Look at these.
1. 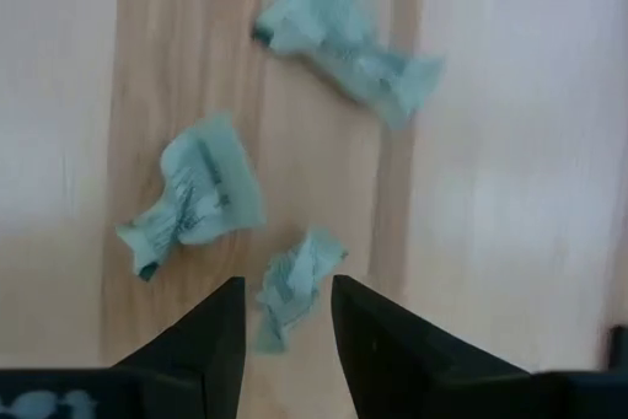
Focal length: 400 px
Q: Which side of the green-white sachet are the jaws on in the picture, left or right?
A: right
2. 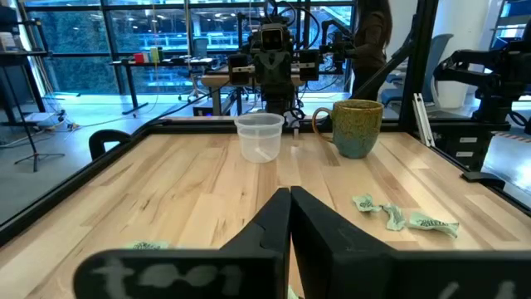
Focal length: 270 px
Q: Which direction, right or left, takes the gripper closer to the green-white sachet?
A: right
